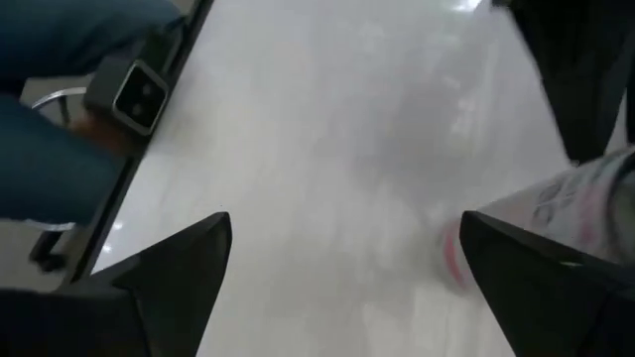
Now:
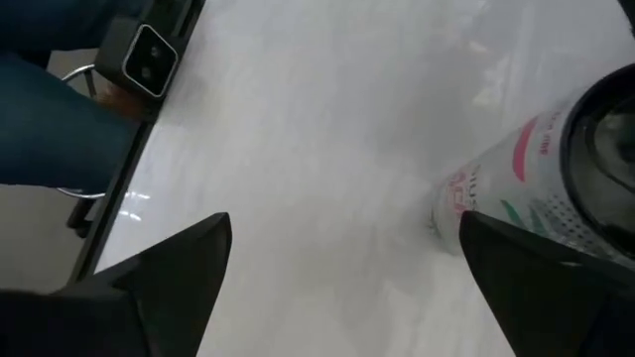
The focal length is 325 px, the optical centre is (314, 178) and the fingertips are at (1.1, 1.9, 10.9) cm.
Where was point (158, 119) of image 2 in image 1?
[146, 154]
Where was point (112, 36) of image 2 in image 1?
[103, 74]
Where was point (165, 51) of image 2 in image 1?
[155, 90]
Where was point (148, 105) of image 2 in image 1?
[136, 141]
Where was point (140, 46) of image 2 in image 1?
[131, 84]
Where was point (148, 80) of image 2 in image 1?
[138, 117]
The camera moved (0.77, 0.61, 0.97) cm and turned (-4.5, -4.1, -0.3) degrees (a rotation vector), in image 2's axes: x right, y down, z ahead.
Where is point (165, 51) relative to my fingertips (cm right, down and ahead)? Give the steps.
Match in image 1: (155, 90)
Lens distortion: small
With the camera's turn undone = (155, 90) rotated by (4.5, 4.1, 0.3) degrees = (180, 64)
Disparity in x = 180 − 165 = 15 px
Pixels from centre = 180 − 314 = -134 px
Depth = (focal length × move right − pixels from centre × move ahead) ÷ disparity = (325 × 0.77 − (-134) × 0.97) ÷ 15 = (250.25 − (-129.98)) ÷ 15 = 380.23 ÷ 15 = 25.3 cm
Right of the camera ≈ -11.8 cm
Down from the camera ≈ -10.1 cm
Offset = (right, down, depth) − fingertips = (-11.8, -10.1, 25.3) − (1.1, 1.9, 10.9) = (-12.9, -12.0, 14.4) cm
If I closed now, would that point be between the fingertips? no
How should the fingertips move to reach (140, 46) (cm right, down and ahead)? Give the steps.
Match in image 1: (131, 84)
Lens distortion: small
With the camera's turn undone = (131, 84) rotated by (4.5, 4.1, 0.3) degrees = (157, 59)
Disparity in x = 157 − 140 = 17 px
Pixels from centre = 157 − 314 = -157 px
Depth = (focal length × move right − pixels from centre × move ahead) ÷ disparity = (325 × 0.77 − (-157) × 0.97) ÷ 17 = (250.25 − (-152.29)) ÷ 17 = 402.54 ÷ 17 = 23.7 cm
Right of the camera ≈ -12.9 cm
Down from the camera ≈ -9.8 cm
Offset = (right, down, depth) − fingertips = (-12.9, -9.8, 23.7) − (1.1, 1.9, 10.9) = (-14.0, -11.7, 12.8) cm
If I closed now, would that point be between the fingertips? no
